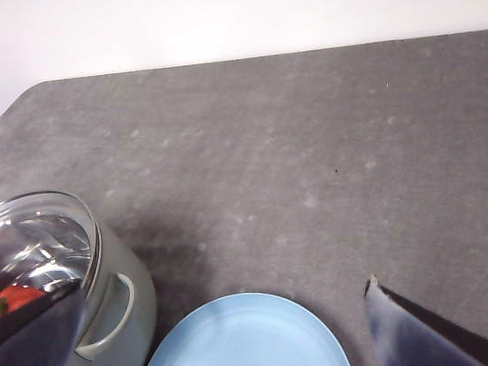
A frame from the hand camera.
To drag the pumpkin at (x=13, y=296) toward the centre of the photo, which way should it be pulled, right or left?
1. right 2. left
1
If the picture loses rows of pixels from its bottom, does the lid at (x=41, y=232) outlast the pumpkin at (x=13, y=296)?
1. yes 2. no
1
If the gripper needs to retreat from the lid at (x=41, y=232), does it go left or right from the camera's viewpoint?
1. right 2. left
1
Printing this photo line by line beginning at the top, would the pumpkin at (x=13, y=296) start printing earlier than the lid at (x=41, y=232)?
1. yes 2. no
2
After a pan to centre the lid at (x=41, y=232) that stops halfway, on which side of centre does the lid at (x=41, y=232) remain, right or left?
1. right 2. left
2
